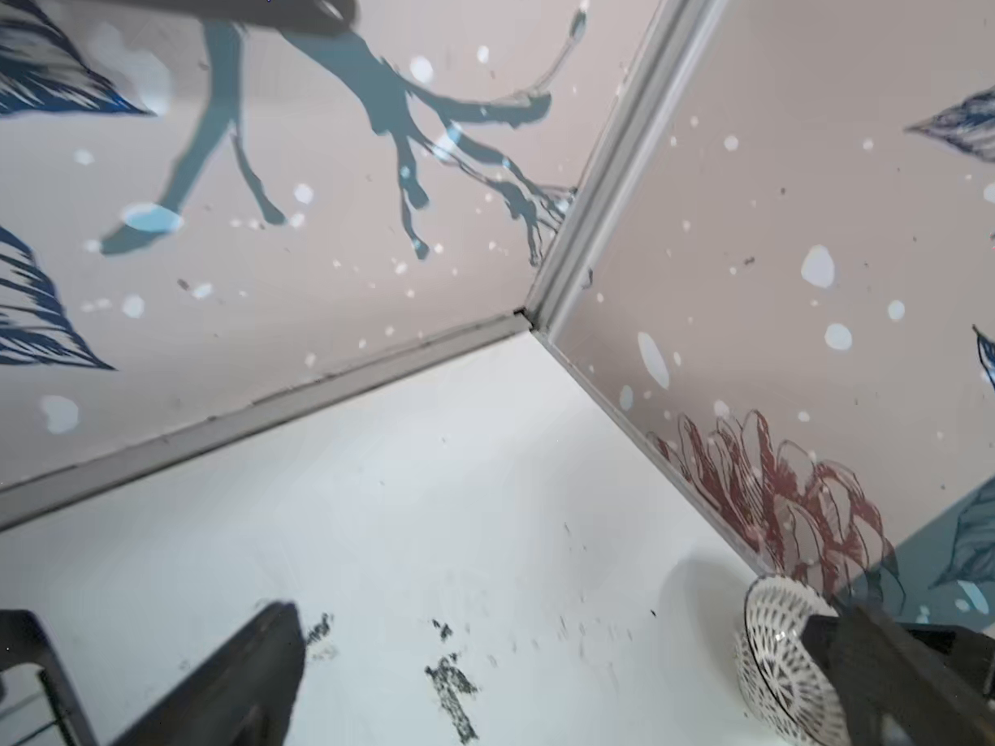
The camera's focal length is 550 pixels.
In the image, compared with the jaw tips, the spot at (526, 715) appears lower.
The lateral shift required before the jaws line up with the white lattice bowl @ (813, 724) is 7.2 inches to the right.
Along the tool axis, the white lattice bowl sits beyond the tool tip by 6.5 inches.
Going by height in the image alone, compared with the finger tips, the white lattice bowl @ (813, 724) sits lower.
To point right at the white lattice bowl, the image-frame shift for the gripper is down.
